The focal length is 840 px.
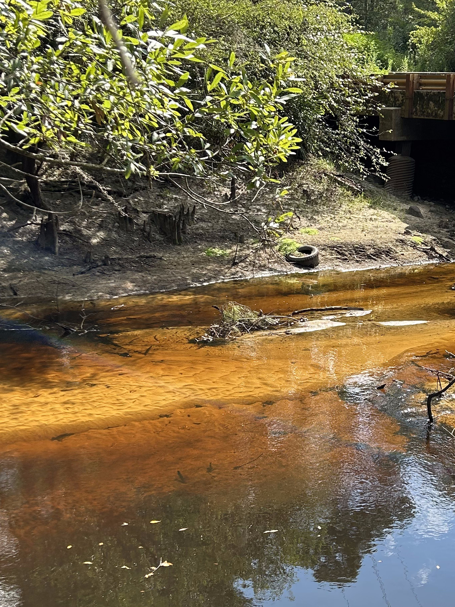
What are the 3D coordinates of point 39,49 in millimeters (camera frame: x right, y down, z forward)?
(-1347, -1841, 6452)

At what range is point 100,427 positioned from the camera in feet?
33.8

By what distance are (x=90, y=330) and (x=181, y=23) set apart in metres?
9.53

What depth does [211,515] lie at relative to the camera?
801cm

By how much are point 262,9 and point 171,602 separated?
1473 cm

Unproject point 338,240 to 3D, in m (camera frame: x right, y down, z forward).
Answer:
(2.74, -1.52, 20.43)

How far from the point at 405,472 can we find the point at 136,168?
14.9ft

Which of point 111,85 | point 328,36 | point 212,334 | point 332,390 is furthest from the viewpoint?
point 328,36

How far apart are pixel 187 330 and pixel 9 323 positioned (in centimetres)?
312

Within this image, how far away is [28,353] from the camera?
1347 cm

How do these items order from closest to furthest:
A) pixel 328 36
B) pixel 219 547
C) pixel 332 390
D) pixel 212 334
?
pixel 219 547 → pixel 332 390 → pixel 212 334 → pixel 328 36

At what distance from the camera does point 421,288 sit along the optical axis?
17.8 metres

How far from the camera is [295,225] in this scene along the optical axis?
68.4 ft

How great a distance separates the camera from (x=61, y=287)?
678 inches

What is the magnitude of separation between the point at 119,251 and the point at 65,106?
12.9 metres

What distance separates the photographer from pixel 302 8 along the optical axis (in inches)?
760

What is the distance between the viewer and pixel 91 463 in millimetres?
9321

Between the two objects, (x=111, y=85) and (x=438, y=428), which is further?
(x=438, y=428)

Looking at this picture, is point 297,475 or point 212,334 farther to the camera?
point 212,334

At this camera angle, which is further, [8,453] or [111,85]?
[8,453]

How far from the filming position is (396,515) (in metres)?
7.92

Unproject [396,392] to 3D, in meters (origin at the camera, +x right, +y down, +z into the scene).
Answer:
(2.30, 1.22, 11.19)

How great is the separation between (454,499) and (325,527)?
145 centimetres
